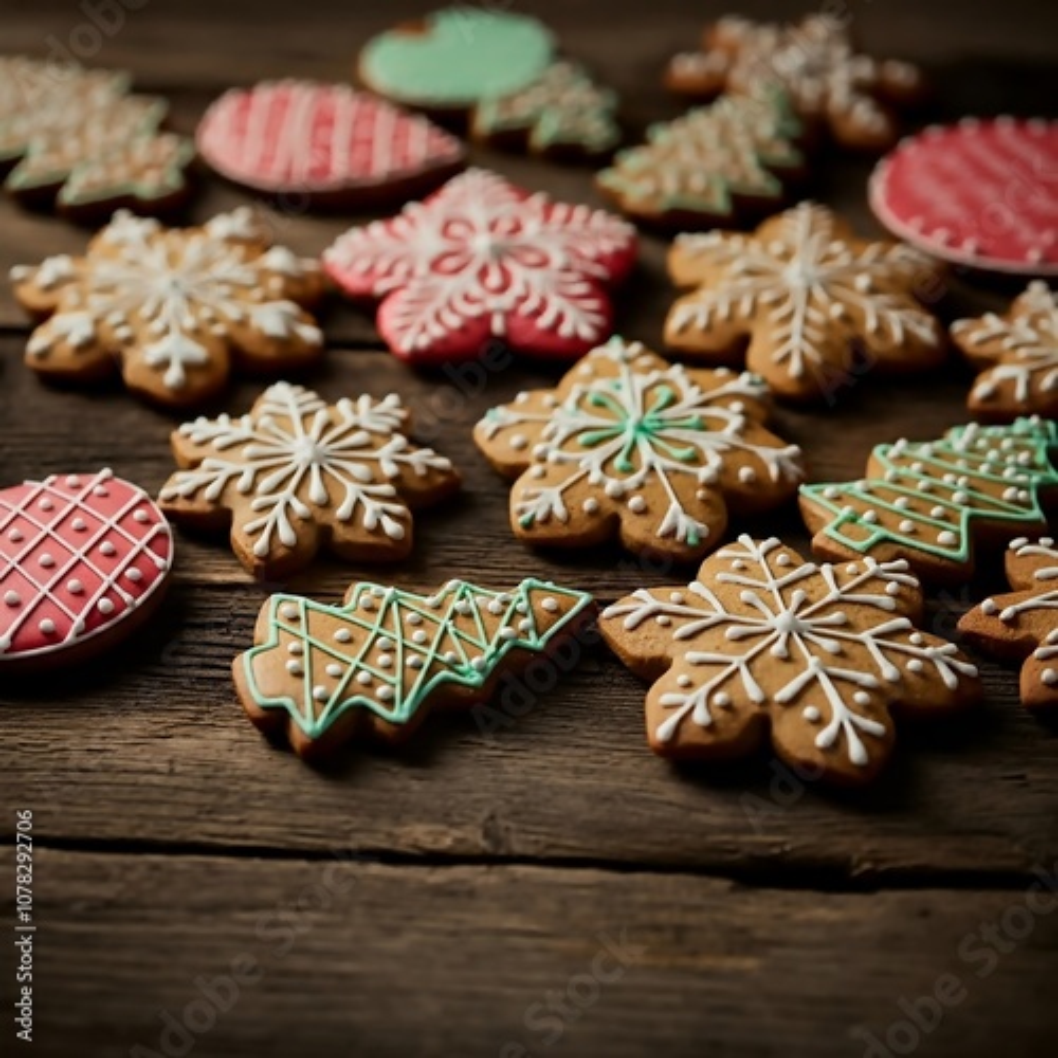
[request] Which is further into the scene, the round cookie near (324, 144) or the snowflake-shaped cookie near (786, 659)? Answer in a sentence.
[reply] My answer is the round cookie.
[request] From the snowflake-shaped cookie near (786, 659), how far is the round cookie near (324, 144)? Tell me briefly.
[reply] Best guess: 22.4 centimetres.
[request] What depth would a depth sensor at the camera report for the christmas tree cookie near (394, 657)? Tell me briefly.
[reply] Roughly 45.2 centimetres.
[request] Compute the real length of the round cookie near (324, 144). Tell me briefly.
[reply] Around 7.3 centimetres, longest side.
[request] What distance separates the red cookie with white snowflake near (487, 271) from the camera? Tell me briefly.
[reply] Roughly 54.5 centimetres.
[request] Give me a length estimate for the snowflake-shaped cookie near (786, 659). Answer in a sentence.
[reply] It's about 7.8 centimetres long.
